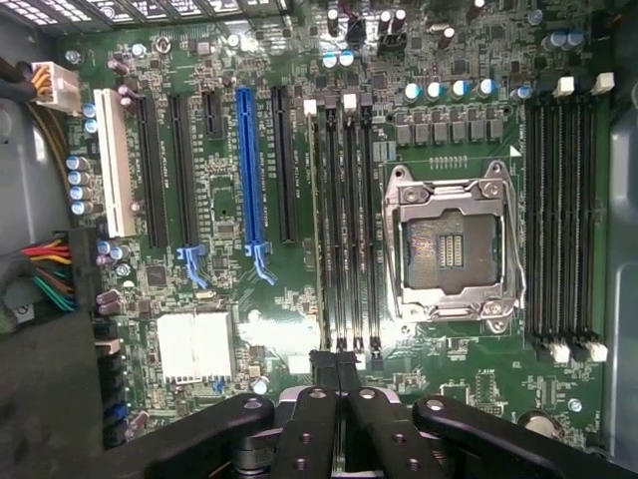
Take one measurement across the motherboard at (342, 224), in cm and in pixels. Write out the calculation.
Actual span: about 31.9 cm
Edge pixels: (83, 224), (605, 224)
Span in the image = 605 - 83 = 522 px
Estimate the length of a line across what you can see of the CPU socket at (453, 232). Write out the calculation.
Actual span: about 8.3 cm
Edge pixels: (451, 180), (457, 319)
Span in the image = sqrt((457 - 451)^2 + (319 - 180)^2) = 139 px
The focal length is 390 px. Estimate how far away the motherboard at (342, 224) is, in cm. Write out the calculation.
Distance from the camera = focal length * actual span / span in the image = 390 * 31.9 / 522 = 23.8 cm
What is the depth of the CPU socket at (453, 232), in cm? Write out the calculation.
Distance from the camera = focal length * actual span / span in the image = 390 * 8.3 / 139 = 23.3 cm
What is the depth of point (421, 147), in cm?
23.0
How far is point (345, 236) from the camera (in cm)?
23.7
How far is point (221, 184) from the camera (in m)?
0.241
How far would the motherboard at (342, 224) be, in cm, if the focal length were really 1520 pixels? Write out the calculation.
Distance from the camera = focal length * actual span / span in the image = 1520 * 31.9 / 522 = 92.9 cm
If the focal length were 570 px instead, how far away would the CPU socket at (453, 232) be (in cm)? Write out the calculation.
Distance from the camera = focal length * actual span / span in the image = 570 * 8.3 / 139 = 34.0 cm
